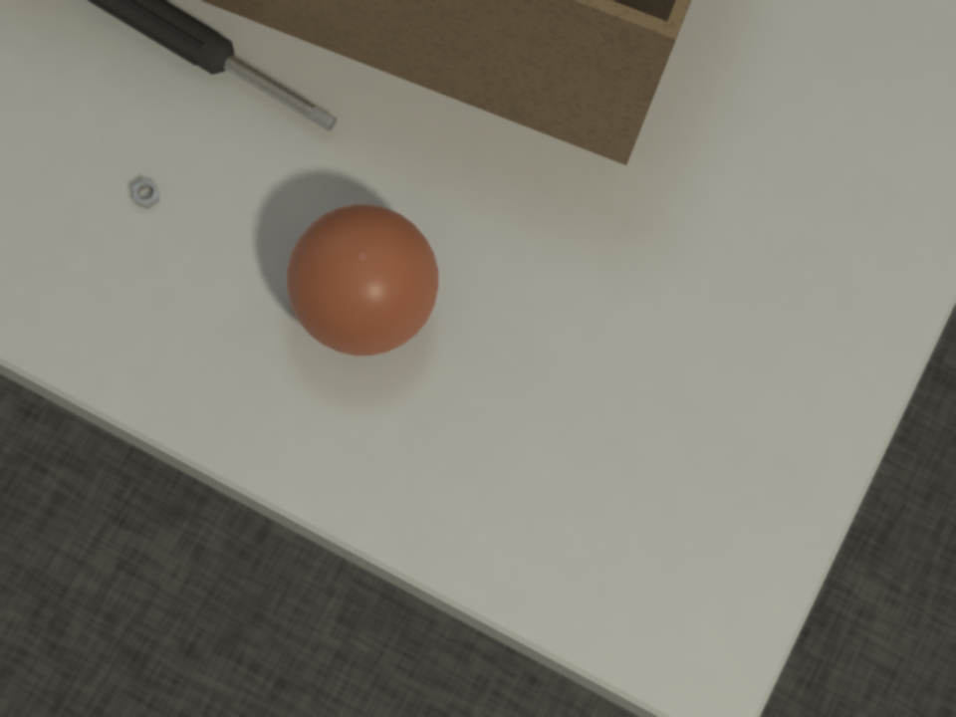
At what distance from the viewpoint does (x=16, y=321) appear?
0.70 meters

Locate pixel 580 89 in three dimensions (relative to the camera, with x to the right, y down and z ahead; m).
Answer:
(0.038, -0.100, 0.678)

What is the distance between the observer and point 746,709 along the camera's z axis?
2.222ft

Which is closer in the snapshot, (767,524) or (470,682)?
(767,524)

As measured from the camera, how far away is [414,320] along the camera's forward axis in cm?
66.7

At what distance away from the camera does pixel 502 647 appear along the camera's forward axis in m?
1.57

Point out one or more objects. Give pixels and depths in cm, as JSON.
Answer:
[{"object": "ball", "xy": [362, 280], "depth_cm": 65.2}]

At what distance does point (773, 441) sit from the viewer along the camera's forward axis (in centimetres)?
70.4

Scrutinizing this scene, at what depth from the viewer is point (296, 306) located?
2.196 feet

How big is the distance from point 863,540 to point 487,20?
1.05m

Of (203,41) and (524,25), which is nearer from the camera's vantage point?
(524,25)

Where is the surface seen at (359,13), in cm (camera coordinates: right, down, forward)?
(-4.5, -13.1, 68.9)

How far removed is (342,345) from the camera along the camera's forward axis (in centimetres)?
66.8

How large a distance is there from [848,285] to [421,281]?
0.582 ft

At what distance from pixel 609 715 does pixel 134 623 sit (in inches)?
16.28

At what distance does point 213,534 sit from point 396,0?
3.200ft

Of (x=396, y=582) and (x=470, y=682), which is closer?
(x=396, y=582)

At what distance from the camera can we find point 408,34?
690 millimetres
